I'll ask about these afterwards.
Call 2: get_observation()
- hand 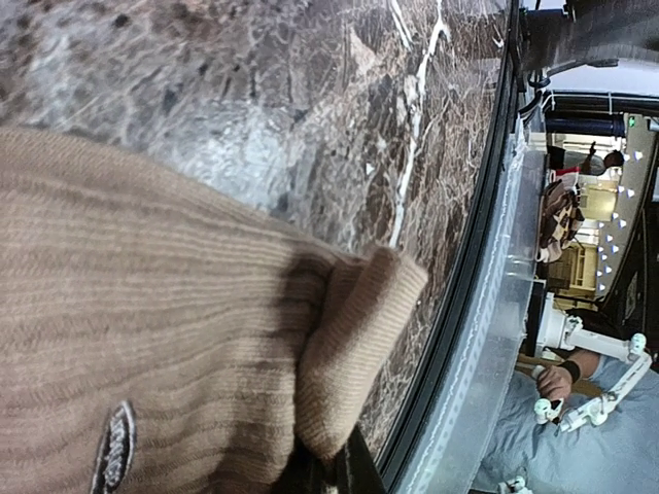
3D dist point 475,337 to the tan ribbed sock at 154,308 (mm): 237
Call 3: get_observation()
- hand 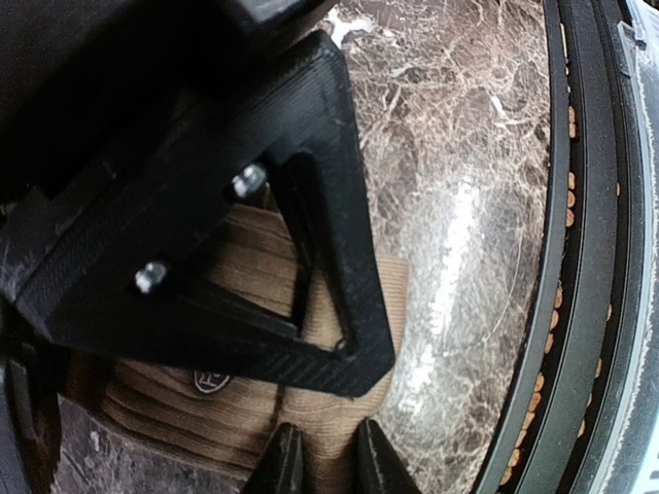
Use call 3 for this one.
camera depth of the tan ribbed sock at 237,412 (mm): 99
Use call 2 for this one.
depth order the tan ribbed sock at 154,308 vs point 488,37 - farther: point 488,37
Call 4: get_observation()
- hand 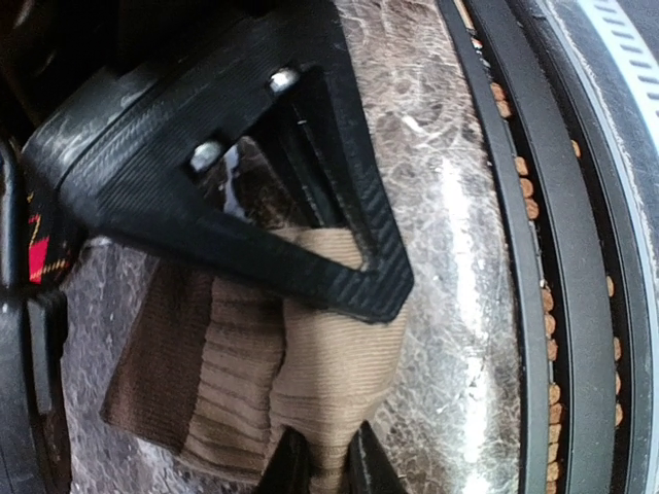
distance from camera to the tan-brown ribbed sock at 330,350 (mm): 86
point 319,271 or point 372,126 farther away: point 372,126
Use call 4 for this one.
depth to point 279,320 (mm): 104
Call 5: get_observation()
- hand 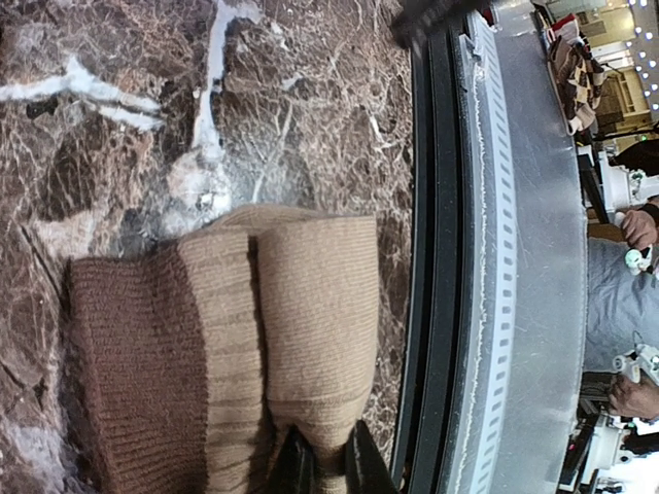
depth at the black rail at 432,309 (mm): 158
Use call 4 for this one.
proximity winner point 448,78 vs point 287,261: point 287,261
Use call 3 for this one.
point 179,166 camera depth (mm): 46
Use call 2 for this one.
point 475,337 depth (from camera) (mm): 237
